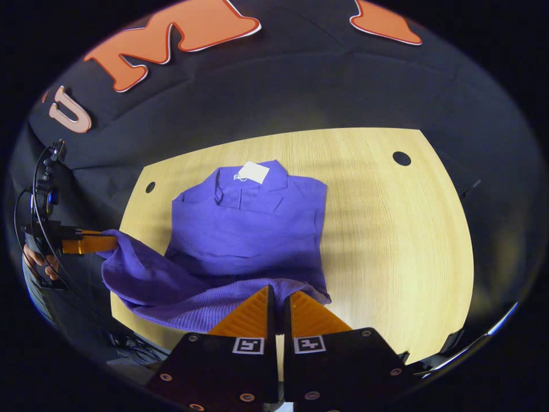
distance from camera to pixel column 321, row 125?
0.483 m
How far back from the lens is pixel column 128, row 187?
0.746 m
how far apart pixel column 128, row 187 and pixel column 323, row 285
1.016 m
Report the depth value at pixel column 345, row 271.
0.309 m
